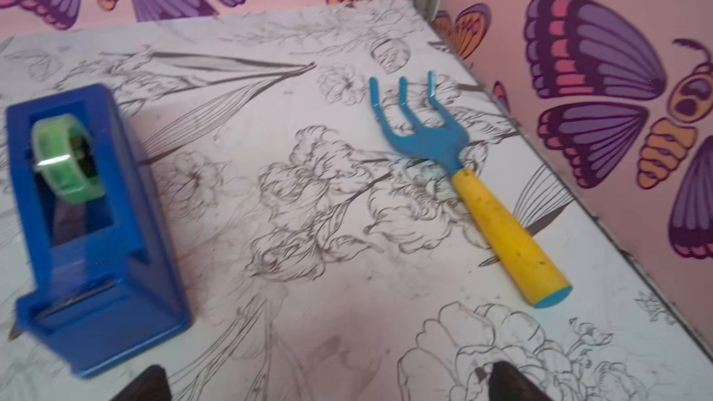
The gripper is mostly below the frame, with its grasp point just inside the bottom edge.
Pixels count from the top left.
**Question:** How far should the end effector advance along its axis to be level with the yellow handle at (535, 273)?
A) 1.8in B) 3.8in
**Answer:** B)

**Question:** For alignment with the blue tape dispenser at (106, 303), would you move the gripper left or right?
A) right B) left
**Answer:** B)

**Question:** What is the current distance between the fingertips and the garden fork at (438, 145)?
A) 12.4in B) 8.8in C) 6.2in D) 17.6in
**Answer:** B)

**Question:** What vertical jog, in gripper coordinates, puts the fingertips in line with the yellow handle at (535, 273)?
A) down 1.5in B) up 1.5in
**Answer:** A)

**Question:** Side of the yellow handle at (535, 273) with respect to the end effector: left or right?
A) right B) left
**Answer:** A)

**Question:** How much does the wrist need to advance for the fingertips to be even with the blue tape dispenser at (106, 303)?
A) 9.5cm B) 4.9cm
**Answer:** B)

